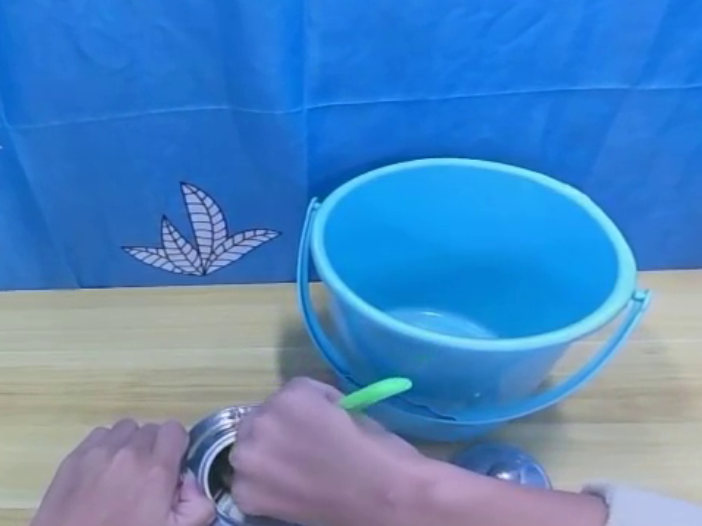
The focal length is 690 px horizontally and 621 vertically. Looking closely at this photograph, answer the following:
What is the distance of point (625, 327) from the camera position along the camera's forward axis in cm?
48.6

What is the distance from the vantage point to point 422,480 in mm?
327

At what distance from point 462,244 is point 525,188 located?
0.068 meters

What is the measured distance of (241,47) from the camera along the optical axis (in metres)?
0.515

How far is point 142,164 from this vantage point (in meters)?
0.584

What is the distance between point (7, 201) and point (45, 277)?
4.28 inches

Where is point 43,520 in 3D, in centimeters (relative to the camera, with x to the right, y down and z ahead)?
(-18.7, 17.7, 39.4)

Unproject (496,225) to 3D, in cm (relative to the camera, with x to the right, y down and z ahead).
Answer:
(11.3, -3.3, 60.6)

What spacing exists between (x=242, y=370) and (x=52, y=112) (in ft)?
0.981

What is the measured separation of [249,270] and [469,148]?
238 mm

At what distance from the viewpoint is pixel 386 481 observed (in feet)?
1.076

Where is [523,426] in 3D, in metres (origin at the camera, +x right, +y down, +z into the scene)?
(0.134, 0.147, 0.605)

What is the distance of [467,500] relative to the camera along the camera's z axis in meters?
0.322

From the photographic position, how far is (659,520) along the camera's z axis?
1.038ft

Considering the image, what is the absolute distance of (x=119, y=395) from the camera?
58.5 cm

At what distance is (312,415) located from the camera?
1.148 ft
